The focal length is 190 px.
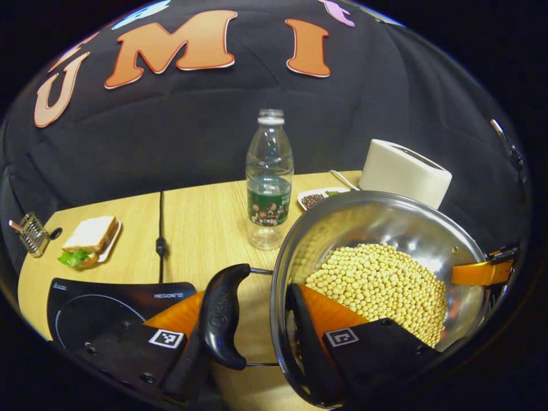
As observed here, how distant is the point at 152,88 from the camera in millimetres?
263

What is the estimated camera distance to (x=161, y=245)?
0.229m

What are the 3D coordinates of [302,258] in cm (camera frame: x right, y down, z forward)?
(2.7, 5.6, 16.2)

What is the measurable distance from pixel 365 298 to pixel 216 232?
0.842 feet

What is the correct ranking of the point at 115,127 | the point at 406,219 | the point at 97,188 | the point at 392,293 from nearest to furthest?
the point at 392,293, the point at 406,219, the point at 115,127, the point at 97,188

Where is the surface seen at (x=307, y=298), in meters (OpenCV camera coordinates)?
(0.025, 0.074, 0.110)

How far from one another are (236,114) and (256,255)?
360 millimetres

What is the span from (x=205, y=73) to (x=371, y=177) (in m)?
0.508

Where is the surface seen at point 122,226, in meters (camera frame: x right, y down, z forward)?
(-0.313, 0.051, 0.276)

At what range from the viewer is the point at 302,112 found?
42.2 cm

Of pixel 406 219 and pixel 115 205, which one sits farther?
pixel 115 205

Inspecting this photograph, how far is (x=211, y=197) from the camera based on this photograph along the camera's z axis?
0.398 meters

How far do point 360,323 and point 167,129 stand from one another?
1.644 feet

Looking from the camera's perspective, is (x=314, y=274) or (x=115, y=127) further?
(x=115, y=127)

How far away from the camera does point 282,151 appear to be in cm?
20.0

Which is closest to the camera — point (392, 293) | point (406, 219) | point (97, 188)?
point (392, 293)

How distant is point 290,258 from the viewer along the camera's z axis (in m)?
0.123

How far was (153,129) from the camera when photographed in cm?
33.5

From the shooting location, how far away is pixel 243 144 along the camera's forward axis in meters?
0.436

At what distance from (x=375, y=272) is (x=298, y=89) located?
0.469 m

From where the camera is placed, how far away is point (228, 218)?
336mm

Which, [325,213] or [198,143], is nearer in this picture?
[325,213]

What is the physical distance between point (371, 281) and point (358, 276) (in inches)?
0.73
